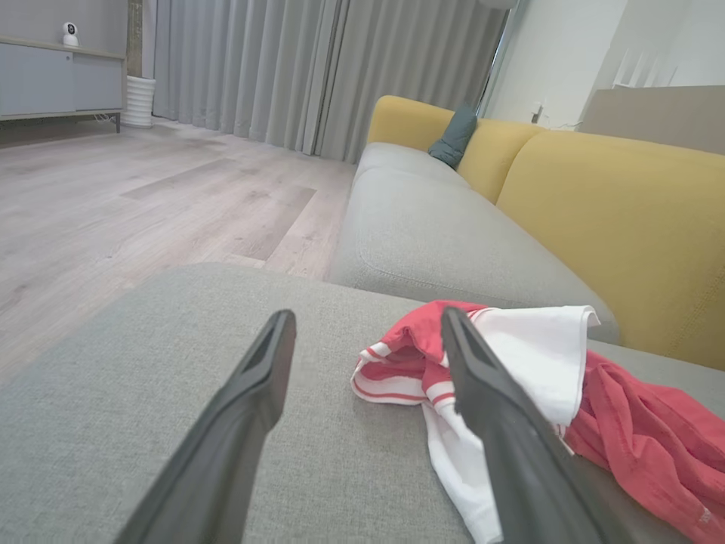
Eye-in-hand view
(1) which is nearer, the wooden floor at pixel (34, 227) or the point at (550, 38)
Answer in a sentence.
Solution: The wooden floor at pixel (34, 227) is nearer.
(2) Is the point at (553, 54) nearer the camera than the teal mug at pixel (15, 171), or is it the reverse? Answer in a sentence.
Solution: I can't find the teal mug in this picture.
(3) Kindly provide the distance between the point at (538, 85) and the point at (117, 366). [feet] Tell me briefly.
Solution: Straight line: 8.7 feet.
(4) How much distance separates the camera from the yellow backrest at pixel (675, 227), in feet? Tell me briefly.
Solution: 2.3 feet from the camera.
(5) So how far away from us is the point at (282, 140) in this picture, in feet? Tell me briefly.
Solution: Estimated at 12.0 feet.
